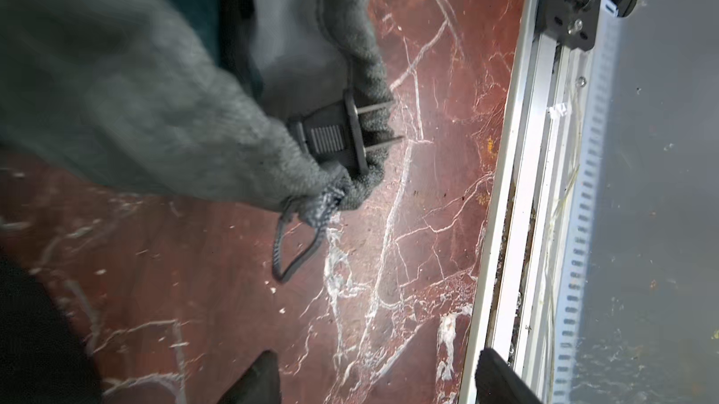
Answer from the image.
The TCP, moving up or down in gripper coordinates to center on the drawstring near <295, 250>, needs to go 4.0 centimeters down.
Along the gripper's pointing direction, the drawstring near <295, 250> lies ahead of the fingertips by 10.6 centimeters.
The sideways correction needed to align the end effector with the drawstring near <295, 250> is 5.6 centimeters to the left.
